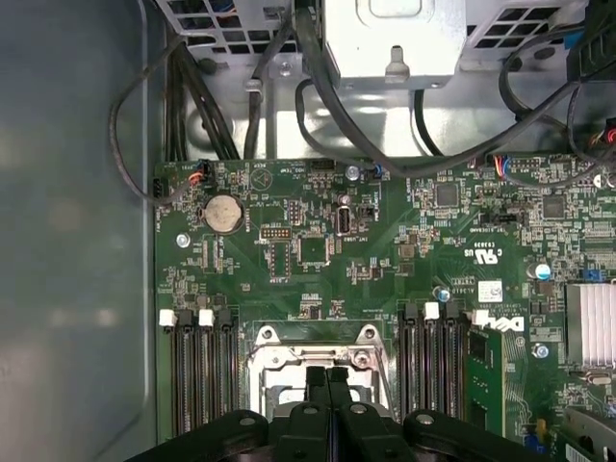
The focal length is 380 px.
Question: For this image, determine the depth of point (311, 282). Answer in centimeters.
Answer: 21.0 cm

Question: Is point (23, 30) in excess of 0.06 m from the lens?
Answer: yes

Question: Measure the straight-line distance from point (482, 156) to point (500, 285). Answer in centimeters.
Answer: 7.1 cm

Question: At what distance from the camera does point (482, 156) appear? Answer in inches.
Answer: 8.0 in

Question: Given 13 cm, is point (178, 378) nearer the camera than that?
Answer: no

